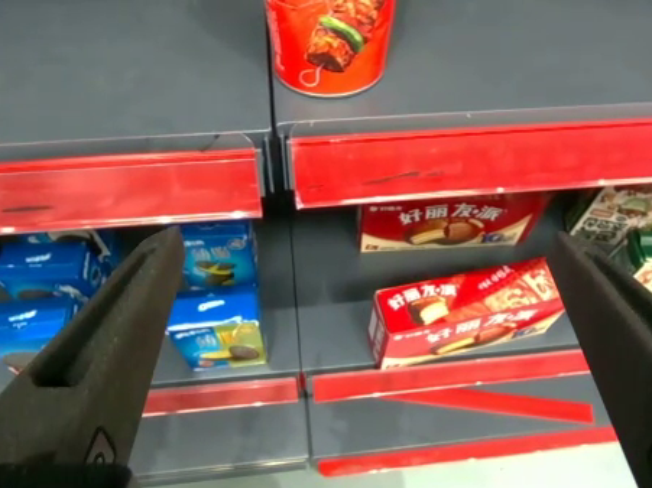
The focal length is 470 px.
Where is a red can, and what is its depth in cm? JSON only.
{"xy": [330, 33], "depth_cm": 23.4}
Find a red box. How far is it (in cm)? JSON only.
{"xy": [443, 316], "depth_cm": 54.1}
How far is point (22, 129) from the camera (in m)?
0.252
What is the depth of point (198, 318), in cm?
51.3
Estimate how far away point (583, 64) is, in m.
0.288
